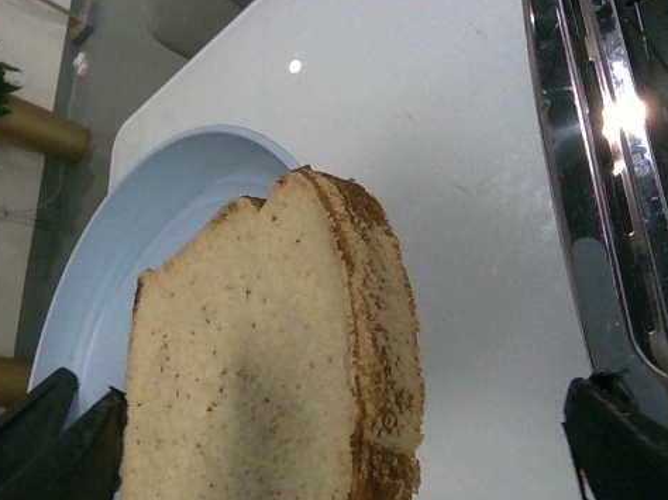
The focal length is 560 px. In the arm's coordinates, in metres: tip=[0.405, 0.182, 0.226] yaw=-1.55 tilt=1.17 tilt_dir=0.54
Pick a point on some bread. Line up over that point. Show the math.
Bread: at (274, 392)
Spot straight below the gripper: (323, 397)
Offset right in the picture ~ -0.016 m
Offset up in the picture ~ 0.003 m
Picture right, in the arm's axes = (cos(yaw), sin(yaw)) = (cos(-1.55), sin(-1.55)) = (0.021, -1.000)
Picture up, in the arm's axes = (-sin(yaw), cos(yaw)) = (1.000, 0.021)
Move = offset right * picture right + offset up * picture up = -0.016 * (0.021, -1.000) + 0.003 * (1.000, 0.021) = (0.003, 0.016) m
Goal = tip + move = (0.405, 0.182) + (0.003, 0.016) = (0.408, 0.198) m
Length of the move = sqrt(0.003**2 + 0.016**2) = 0.016 m
Lined up to begin with (within 0.02 m)? 0.016 < 0.02, so yes
